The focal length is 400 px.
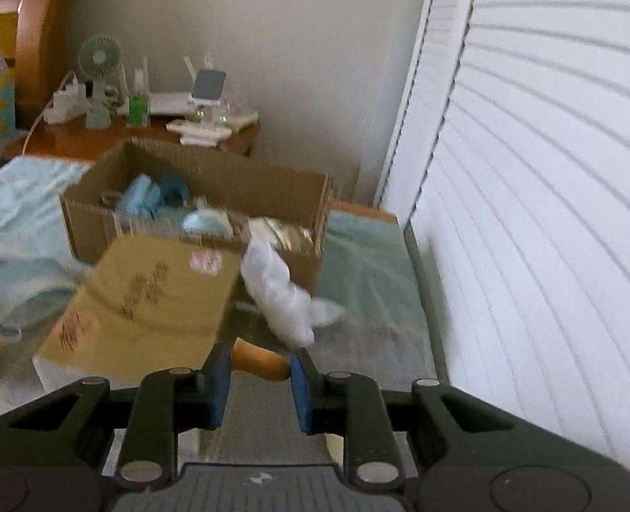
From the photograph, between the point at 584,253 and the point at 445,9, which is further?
the point at 445,9

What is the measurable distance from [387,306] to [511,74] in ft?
0.767

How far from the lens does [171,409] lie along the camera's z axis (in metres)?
0.072

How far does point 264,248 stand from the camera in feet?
0.888

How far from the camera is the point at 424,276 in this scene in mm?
432

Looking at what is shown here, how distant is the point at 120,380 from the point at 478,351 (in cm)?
24.1

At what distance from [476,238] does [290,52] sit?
754 mm

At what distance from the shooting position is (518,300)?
239 mm

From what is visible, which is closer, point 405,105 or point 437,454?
point 437,454

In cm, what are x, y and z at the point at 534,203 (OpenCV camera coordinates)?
(15.0, -3.5, 24.1)

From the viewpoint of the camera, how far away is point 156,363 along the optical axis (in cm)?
18.7

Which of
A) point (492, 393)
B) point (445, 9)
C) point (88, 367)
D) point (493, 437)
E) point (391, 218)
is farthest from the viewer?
point (445, 9)

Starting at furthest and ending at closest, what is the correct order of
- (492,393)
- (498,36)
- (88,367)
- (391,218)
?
(391,218) > (498,36) > (492,393) > (88,367)

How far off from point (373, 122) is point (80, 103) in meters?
0.714

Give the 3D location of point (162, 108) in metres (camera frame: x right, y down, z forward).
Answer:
(-0.337, -0.338, 0.818)

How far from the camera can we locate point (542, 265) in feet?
0.720

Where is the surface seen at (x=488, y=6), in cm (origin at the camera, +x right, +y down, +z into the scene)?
(19.3, -26.0, 33.5)

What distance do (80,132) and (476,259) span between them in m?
0.795

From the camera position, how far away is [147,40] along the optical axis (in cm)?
85.3

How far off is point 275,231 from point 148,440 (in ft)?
0.966

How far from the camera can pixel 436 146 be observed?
477 millimetres

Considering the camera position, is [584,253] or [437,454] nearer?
[437,454]

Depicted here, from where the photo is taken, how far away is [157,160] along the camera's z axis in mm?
396
